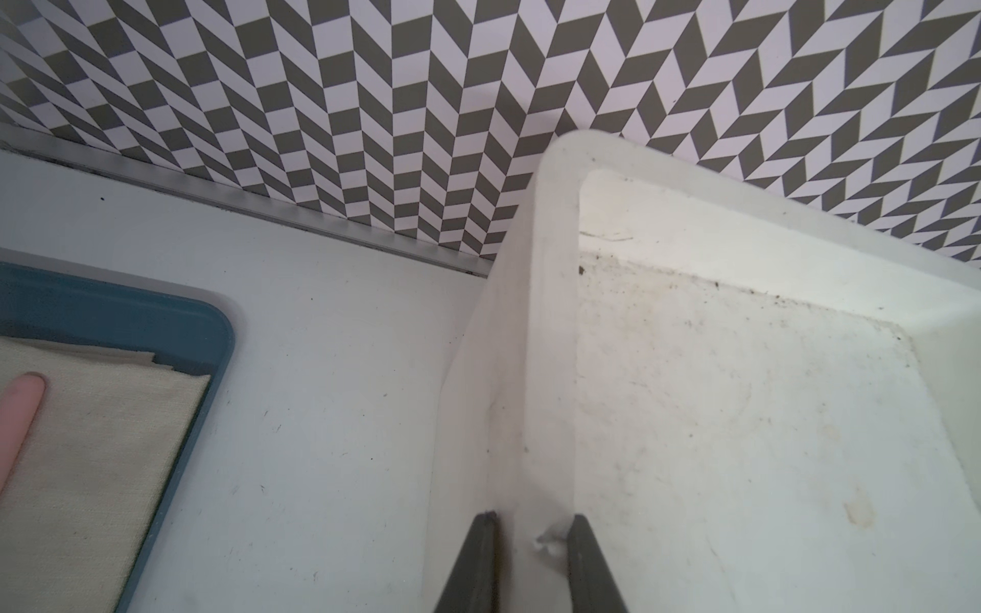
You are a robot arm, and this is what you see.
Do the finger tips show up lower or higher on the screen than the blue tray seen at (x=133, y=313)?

The finger tips are lower in the image.

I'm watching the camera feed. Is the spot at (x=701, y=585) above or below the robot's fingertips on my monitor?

In the frame, the spot at (x=701, y=585) is below the robot's fingertips.

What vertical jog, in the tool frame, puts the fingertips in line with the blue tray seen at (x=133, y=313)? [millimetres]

You'd move 30 millimetres down.

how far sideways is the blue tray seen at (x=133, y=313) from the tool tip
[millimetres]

From here, 311 millimetres left.

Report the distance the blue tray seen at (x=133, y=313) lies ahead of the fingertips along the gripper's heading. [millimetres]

Something like 190 millimetres.

